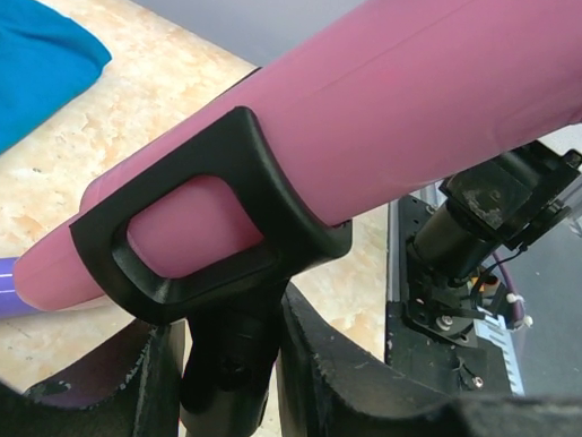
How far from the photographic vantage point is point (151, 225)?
0.090 meters

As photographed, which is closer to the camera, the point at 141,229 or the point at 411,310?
the point at 141,229

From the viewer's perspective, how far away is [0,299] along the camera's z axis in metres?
0.240

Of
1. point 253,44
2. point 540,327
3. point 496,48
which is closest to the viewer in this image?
point 496,48

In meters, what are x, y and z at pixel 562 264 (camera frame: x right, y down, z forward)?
(0.336, 0.058, 0.652)

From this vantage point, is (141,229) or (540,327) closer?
(141,229)

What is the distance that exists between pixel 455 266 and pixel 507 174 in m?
0.101

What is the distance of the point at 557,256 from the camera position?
0.664 m

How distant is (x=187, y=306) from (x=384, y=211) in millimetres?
471

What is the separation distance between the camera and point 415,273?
1.543ft

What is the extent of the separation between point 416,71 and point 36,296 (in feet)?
0.316

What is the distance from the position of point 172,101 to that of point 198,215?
452mm

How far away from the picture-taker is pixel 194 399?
11.5cm

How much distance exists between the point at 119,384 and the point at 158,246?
28 millimetres

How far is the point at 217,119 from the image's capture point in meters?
0.083

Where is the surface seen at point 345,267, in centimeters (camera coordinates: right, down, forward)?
(4.7, 4.4, 44.4)

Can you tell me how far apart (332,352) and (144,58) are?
1.725 ft

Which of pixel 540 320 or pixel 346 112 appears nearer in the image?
pixel 346 112

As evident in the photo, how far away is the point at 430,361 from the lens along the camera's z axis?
40.4 centimetres

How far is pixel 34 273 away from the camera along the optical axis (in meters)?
0.109

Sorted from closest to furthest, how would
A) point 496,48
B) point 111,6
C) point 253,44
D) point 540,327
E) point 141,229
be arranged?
1. point 496,48
2. point 141,229
3. point 540,327
4. point 111,6
5. point 253,44

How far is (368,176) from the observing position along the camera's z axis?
3.16 inches

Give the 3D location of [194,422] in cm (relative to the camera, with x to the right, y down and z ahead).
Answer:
(-2.4, 5.1, 11.8)
